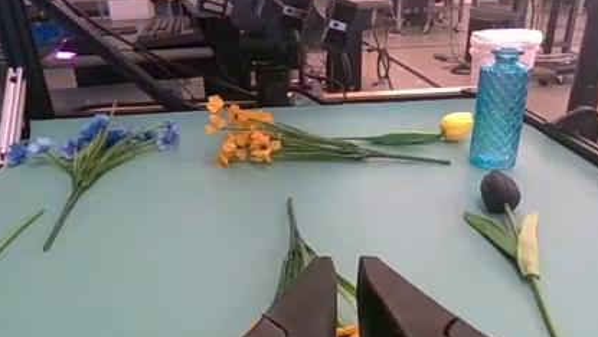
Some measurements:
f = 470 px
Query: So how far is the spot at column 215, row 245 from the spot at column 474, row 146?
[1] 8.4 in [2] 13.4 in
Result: [2]
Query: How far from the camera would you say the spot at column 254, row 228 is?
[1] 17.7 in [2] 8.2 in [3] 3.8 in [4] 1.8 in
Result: [1]
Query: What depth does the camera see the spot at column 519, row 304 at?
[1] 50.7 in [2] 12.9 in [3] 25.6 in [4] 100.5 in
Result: [2]
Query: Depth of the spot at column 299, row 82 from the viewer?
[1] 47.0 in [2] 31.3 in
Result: [2]
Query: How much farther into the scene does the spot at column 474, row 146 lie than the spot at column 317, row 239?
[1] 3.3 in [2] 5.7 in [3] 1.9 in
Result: [2]
